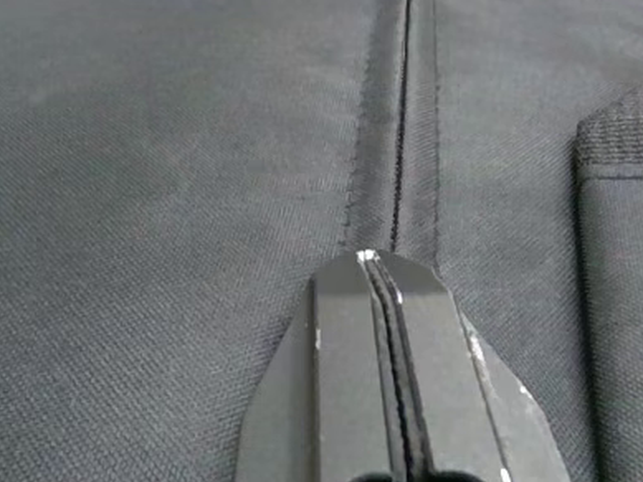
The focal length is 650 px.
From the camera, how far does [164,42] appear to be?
0.547ft

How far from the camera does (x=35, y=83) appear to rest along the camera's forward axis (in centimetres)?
15.0

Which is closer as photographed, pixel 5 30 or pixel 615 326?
pixel 615 326

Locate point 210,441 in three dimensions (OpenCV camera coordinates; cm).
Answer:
(-1.4, 2.6, 8.5)

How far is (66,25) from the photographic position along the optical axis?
0.17 m

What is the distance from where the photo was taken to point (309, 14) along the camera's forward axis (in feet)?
0.57

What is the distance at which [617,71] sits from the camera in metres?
0.16

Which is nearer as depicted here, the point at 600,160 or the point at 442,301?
the point at 442,301

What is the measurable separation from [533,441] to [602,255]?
2.17 inches

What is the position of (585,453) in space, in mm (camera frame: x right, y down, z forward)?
(35, 28, 89)

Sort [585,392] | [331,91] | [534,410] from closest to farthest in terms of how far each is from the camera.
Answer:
[534,410] → [585,392] → [331,91]

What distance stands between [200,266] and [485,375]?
0.05m

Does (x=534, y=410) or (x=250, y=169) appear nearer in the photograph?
(x=534, y=410)

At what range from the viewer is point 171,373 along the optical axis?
3.57 inches

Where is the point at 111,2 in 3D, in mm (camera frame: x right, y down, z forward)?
(-61, -69, 183)

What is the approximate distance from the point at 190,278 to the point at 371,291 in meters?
0.04

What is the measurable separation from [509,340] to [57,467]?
0.07 metres

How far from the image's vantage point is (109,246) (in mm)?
109

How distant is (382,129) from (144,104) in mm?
53

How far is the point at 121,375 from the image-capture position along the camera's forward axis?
0.09 meters

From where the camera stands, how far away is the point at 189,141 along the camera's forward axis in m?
0.13

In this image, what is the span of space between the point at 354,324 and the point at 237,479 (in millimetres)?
21

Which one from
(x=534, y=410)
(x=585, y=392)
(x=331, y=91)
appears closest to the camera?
(x=534, y=410)
